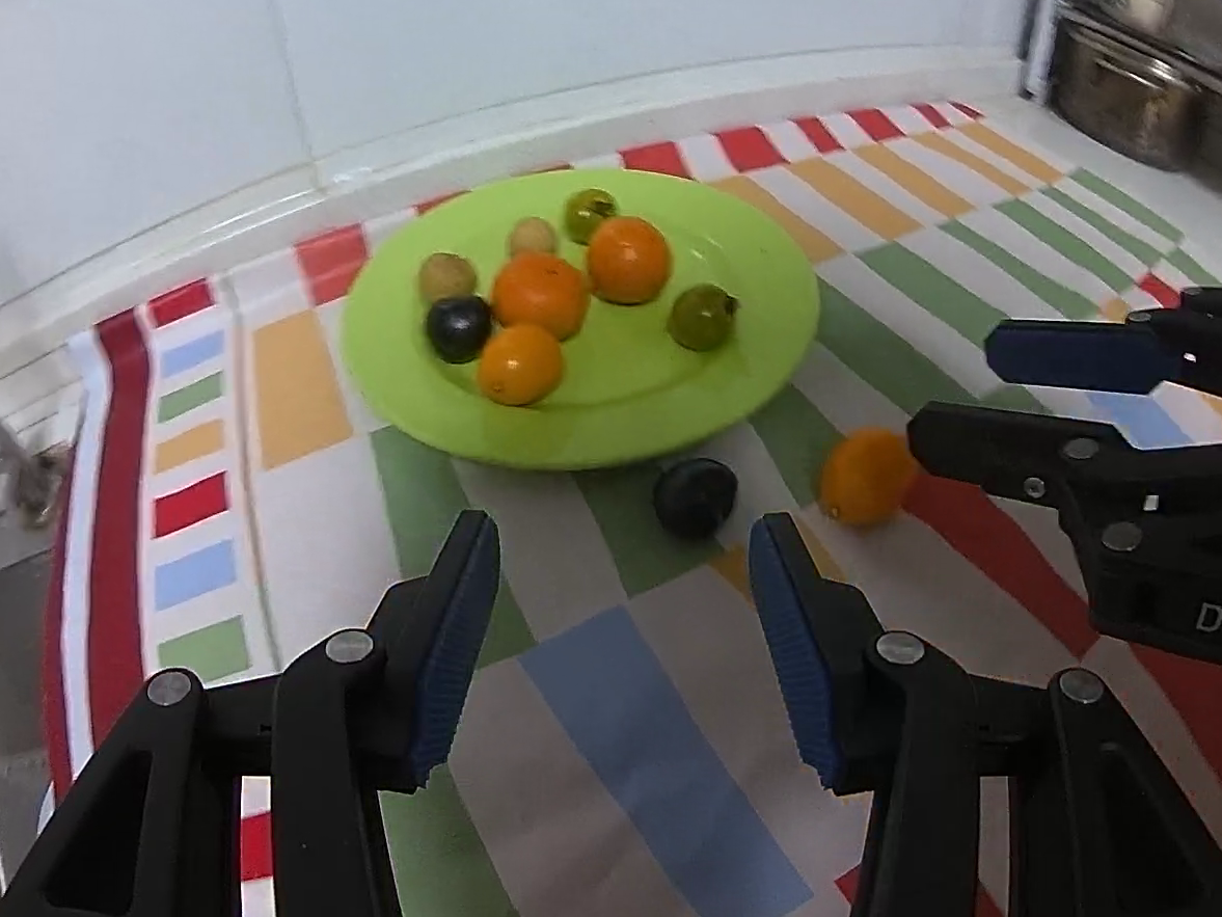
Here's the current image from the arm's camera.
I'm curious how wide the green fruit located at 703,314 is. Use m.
about 0.03 m
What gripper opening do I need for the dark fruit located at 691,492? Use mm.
about 27 mm
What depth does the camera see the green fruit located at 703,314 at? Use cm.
about 26 cm
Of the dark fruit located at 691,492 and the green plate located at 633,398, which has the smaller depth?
the dark fruit
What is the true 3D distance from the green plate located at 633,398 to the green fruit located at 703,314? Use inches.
about 2 in
